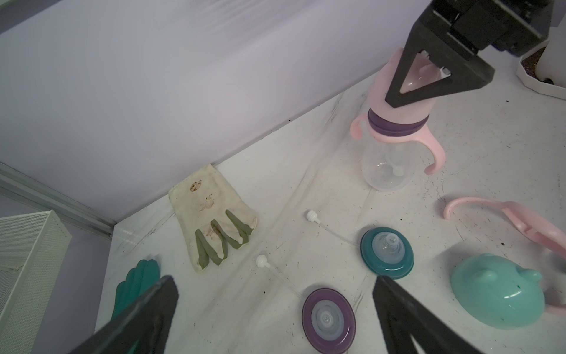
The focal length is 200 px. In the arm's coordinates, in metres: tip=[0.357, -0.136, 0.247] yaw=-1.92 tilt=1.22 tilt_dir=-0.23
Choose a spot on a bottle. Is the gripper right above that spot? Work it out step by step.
Bottle: at (398, 127)
Going straight down, the gripper lands at: (331, 332)
Offset right in the image ≈ 0.124 m
Offset up in the image ≈ 0.171 m
Image right, in the arm's axes = (cos(yaw), sin(yaw)) = (cos(-1.92), sin(-1.92)) = (-0.342, -0.940)
Image up, in the arm's axes = (-sin(yaw), cos(yaw)) = (0.940, -0.342)
Move = offset right × image right + offset up × image up = 0.124 × (-0.342, -0.940) + 0.171 × (0.940, -0.342) = (0.118, -0.175) m
Target = tip + move = (0.357, -0.136) + (0.118, -0.175) = (0.475, -0.311) m
Length of the move = √(0.118² + (-0.175)²) = 0.211 m
Lined up (within 0.02 m)? 0.211 ≥ 0.02, so no
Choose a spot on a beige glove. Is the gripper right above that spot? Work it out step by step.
Beige glove: at (217, 220)
Going straight down, the gripper lands at: (331, 332)
Offset right in the image ≈ -0.202 m
Offset up in the image ≈ 0.182 m
Image right, in the arm's axes = (cos(yaw), sin(yaw)) = (cos(-1.92), sin(-1.92)) = (-0.342, -0.940)
Image up, in the arm's axes = (-sin(yaw), cos(yaw)) = (0.940, -0.342)
Move = offset right × image right + offset up × image up = -0.202 × (-0.342, -0.940) + 0.182 × (0.940, -0.342) = (0.240, 0.128) m
Target = tip + move = (0.357, -0.136) + (0.240, 0.128) = (0.597, -0.008) m
Length of the move = √(0.240² + 0.128²) = 0.272 m
Lined up (within 0.02 m)? 0.272 ≥ 0.02, so no
